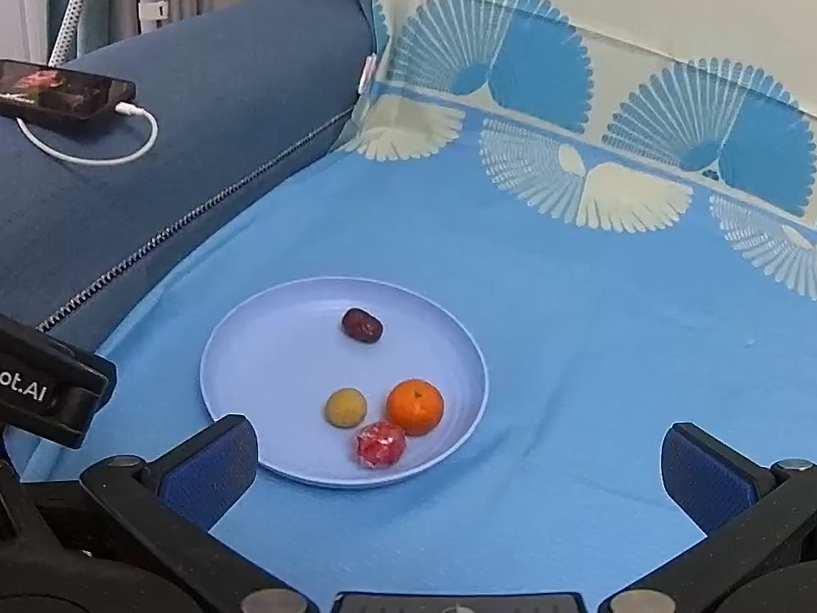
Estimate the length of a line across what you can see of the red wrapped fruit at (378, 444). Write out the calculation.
Physical size ≈ 3.3 cm
Edges: (353, 444), (406, 444)
Size in the image = 406 − 353 = 53 px
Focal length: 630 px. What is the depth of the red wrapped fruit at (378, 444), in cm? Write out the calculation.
Depth = focal length × physical size / size in the image = 630 × 3.3 / 53 = 39.2 cm
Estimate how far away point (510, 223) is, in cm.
65.5
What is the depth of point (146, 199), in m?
0.449
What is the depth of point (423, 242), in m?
0.604
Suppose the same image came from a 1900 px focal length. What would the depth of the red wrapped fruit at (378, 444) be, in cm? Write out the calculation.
Depth = focal length × physical size / size in the image = 1900 × 3.3 / 53 = 118.3 cm
